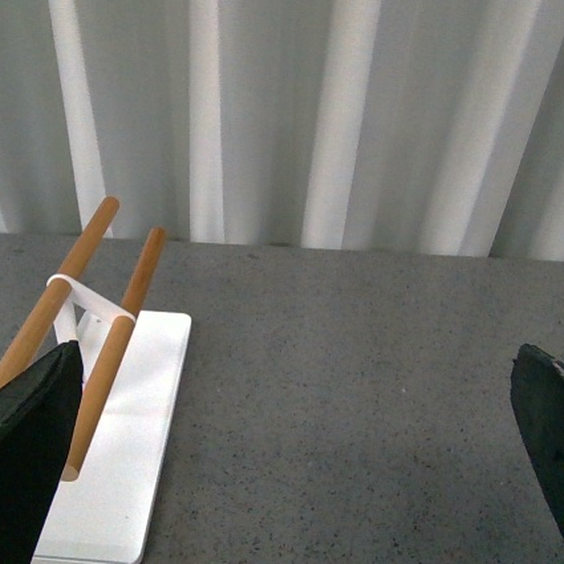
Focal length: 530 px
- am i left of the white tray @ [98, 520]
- no
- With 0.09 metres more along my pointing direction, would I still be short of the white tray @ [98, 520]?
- yes
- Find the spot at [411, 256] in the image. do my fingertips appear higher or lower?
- lower
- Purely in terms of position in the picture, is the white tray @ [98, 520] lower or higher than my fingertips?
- lower
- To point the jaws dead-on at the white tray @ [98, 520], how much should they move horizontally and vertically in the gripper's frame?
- left 0.107 metres and down 0.266 metres
